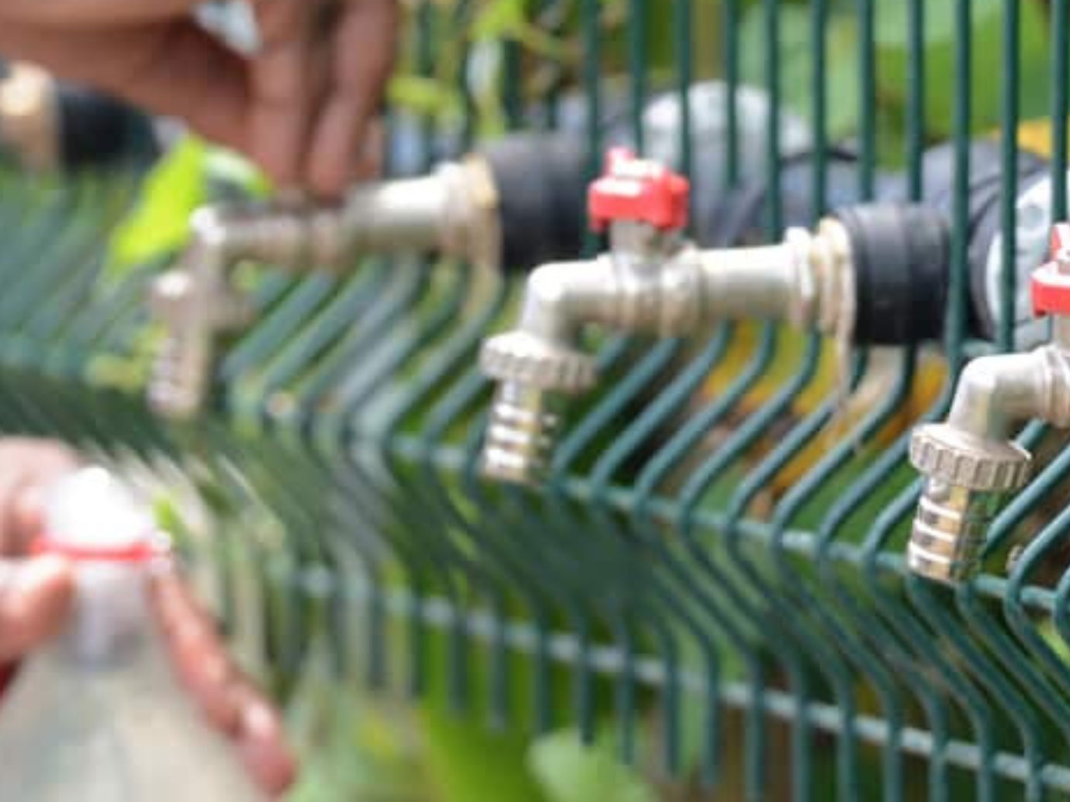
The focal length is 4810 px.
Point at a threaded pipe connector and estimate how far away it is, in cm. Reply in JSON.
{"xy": [959, 497], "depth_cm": 115.8}
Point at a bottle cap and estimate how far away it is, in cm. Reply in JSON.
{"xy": [98, 521], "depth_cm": 137.3}
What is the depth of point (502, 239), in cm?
138.0
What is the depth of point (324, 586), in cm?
155.8
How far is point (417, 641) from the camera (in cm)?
152.4
